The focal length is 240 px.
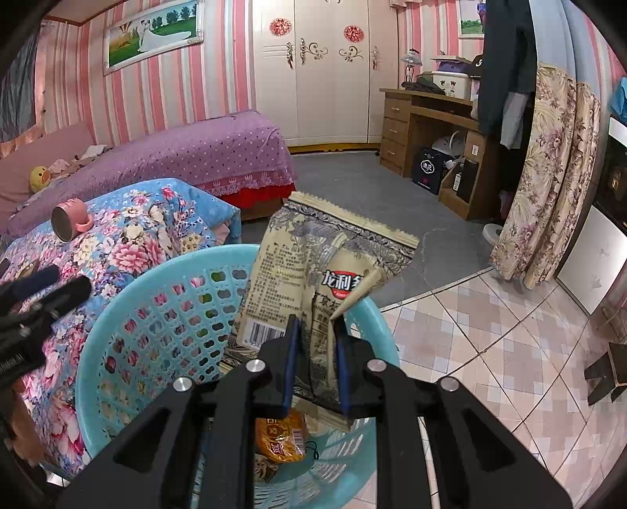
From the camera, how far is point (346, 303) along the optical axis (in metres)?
0.107

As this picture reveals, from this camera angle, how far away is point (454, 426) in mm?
44

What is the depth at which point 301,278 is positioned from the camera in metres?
0.135

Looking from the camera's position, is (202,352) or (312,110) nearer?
(202,352)

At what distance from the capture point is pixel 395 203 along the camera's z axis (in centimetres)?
144.6

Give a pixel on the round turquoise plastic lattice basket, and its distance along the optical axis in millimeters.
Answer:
(156,309), 208 millimeters

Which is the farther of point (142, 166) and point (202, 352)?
point (142, 166)

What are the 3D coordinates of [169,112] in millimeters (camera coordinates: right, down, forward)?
(-1713, -1719, 2098)

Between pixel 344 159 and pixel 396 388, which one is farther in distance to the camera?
pixel 344 159

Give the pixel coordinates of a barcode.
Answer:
[263,334]

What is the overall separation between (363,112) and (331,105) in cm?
36.6

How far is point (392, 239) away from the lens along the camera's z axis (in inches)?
5.00

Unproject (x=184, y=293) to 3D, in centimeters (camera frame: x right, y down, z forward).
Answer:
(-13.8, 3.8, 22.9)

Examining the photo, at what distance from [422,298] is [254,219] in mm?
877

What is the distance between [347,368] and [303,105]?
2.513 m

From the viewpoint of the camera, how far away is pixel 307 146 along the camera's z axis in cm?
232.8

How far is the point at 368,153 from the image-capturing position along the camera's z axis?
2398 mm

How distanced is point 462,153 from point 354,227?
1.725 m

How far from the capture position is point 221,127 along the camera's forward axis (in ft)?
3.683
